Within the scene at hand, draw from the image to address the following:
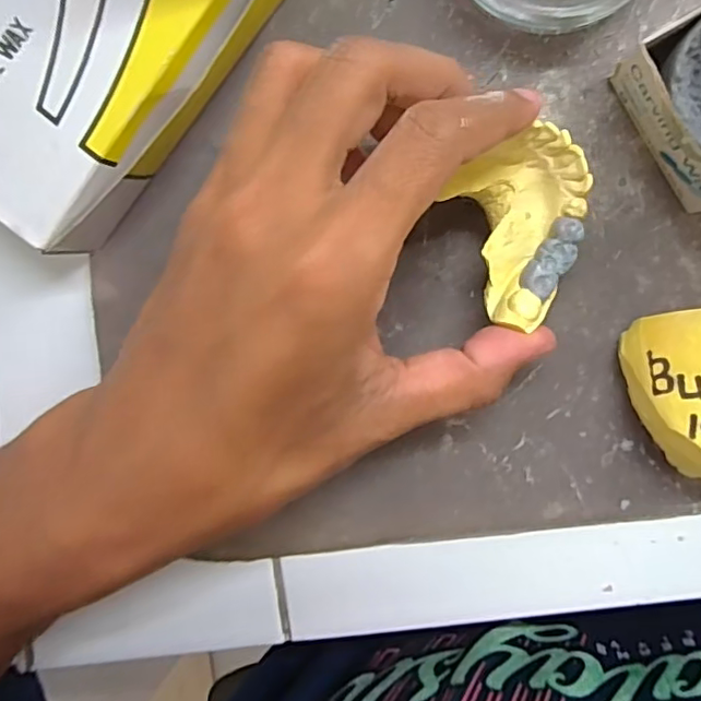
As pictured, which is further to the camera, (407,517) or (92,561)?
(407,517)

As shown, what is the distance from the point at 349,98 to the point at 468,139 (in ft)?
0.098

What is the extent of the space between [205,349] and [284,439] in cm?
3.0

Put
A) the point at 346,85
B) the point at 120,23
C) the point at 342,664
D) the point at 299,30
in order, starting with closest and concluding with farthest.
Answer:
the point at 346,85, the point at 120,23, the point at 299,30, the point at 342,664

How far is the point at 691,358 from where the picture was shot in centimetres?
17.3

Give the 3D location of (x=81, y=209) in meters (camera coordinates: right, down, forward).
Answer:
(-0.084, -0.046, 0.194)

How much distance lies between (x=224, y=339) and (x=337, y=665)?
203 mm

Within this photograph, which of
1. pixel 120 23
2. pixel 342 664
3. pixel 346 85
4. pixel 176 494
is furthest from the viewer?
pixel 342 664

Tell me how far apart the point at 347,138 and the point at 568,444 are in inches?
5.23

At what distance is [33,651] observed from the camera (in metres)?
0.258

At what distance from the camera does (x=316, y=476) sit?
0.170 meters

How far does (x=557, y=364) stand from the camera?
0.207m

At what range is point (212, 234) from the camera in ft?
0.465

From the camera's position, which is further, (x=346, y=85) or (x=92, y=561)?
(x=92, y=561)

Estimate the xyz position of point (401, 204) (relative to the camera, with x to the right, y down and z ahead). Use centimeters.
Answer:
(1.2, -3.3, 13.3)

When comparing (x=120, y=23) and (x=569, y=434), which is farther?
(x=569, y=434)

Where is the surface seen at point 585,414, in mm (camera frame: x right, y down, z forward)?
(82, 21, 208)

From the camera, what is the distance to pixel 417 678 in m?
0.253

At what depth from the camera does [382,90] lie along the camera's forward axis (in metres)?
0.142

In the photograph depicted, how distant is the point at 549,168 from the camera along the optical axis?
0.564ft

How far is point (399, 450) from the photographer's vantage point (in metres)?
0.223

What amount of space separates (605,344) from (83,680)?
0.554 metres

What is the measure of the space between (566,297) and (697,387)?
0.050 meters
